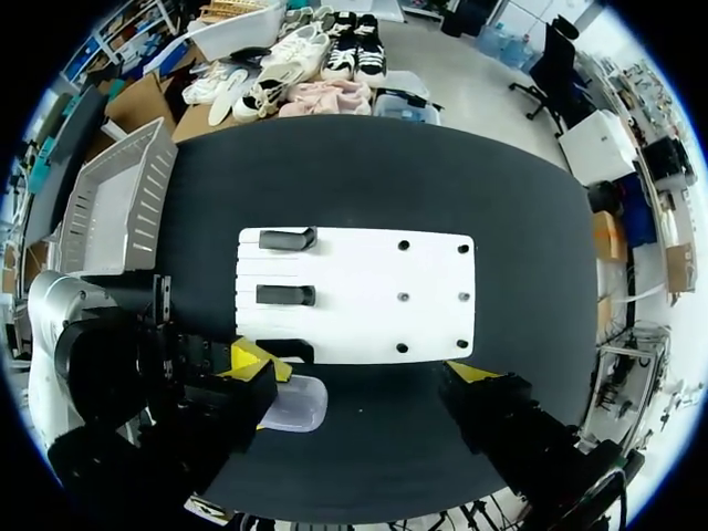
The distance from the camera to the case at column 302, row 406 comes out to 11 cm.
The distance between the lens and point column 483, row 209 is 29 cm.
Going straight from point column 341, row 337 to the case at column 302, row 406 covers 15 cm.
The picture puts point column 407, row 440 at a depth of 27 cm.
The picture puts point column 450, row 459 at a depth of 27 cm.
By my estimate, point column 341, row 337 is 26 cm from the camera.
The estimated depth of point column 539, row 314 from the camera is 29 cm.
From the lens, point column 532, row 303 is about 29 cm away.
